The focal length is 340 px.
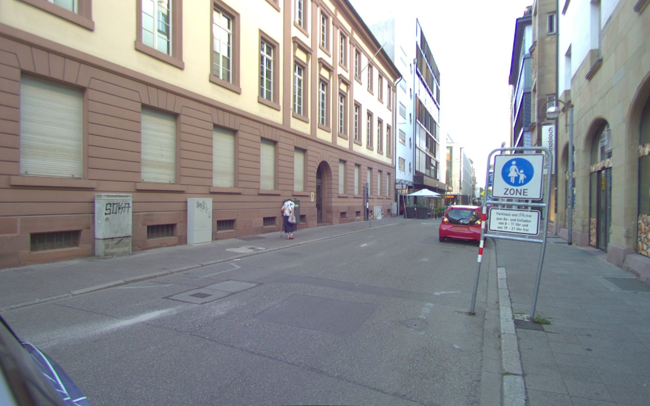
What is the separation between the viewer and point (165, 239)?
1001 centimetres

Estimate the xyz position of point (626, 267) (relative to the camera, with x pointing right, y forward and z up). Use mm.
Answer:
(6570, 7246, -1364)

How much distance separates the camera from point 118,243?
332 inches

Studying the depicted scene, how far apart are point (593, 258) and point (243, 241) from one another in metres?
10.4

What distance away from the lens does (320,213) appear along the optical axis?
20586 millimetres

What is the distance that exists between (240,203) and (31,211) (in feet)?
21.8

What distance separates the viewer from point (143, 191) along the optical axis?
943cm

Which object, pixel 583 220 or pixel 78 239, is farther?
pixel 583 220

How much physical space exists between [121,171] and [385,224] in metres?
17.4

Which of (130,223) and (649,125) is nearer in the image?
(649,125)

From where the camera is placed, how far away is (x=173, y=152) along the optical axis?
10.6m

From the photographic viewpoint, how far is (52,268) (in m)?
6.97

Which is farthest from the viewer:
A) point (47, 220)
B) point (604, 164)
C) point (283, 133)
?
point (283, 133)

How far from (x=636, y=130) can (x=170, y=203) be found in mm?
11706

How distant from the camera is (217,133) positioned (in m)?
12.3

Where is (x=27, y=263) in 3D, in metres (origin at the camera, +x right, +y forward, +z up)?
(-6.09, 7.04, -1.25)

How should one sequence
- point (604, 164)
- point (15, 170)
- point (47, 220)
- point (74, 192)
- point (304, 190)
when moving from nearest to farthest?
point (15, 170) → point (47, 220) → point (74, 192) → point (604, 164) → point (304, 190)

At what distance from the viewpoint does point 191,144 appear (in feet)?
35.8

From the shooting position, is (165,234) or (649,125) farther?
(165,234)

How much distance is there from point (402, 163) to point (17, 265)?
113 feet

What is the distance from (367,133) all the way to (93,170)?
21.7 m

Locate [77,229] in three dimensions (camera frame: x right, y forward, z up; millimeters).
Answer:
(-5675, 7914, -624)

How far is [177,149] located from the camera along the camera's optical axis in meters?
10.6
